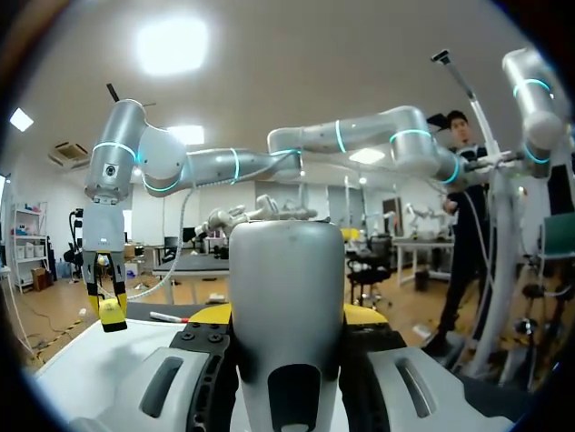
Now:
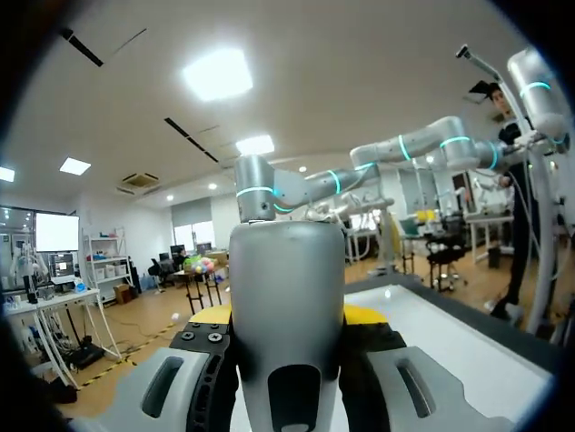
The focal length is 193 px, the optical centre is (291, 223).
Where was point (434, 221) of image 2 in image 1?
[358, 240]
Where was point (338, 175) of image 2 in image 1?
[240, 156]
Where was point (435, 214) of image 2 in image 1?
[360, 234]
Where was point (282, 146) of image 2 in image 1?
[213, 139]
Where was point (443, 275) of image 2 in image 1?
[365, 295]
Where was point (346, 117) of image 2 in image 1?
[285, 122]
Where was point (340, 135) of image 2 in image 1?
hidden
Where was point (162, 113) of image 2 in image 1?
[104, 77]
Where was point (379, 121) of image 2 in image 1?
hidden
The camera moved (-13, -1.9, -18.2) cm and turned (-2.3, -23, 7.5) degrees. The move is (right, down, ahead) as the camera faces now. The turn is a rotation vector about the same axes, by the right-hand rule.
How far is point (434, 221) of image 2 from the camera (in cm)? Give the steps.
Match in image 1: (358, 240)
Lens distortion: too large to triangulate
Depth by eye: about 358.4 cm
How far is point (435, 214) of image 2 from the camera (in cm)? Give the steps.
Match in image 1: (360, 234)
Lens distortion: too large to triangulate
Depth by eye: about 380.7 cm
